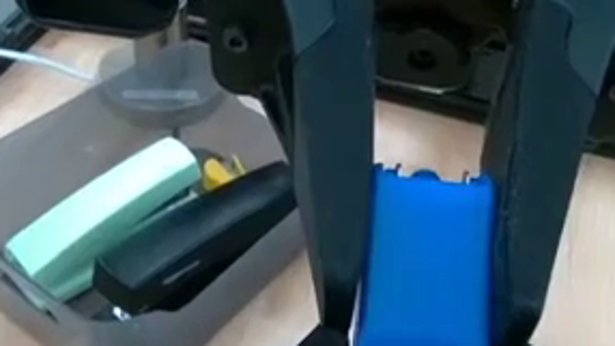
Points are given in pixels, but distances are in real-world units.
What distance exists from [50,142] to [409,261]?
0.354m

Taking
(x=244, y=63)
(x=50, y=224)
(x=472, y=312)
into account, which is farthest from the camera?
(x=50, y=224)

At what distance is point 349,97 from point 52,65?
48.4cm

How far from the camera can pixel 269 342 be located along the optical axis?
0.389 meters

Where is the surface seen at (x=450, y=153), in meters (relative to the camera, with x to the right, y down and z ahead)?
(0.109, -0.014, 0.526)

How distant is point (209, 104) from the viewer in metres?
0.503

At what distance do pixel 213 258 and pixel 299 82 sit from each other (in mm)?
280

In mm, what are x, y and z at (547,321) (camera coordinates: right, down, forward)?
(148, 91, 417)

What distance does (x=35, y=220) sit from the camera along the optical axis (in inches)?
15.11

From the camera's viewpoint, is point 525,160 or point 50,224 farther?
point 50,224

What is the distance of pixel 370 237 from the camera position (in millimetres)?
91

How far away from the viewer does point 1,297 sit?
36.7 cm

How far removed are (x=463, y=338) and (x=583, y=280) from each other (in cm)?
39.6

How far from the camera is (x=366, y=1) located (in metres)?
0.106

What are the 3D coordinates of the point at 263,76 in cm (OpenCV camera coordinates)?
(-0.9, -1.9, 14.4)

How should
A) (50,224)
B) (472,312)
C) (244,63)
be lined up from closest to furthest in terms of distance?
(472,312), (244,63), (50,224)

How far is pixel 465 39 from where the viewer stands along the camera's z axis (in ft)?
0.496

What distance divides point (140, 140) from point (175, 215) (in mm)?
131

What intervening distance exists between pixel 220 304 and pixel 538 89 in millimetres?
297

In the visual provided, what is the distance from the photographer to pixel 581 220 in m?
0.485

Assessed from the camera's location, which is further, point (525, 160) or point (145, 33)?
point (145, 33)

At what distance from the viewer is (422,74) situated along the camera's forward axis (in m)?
0.158
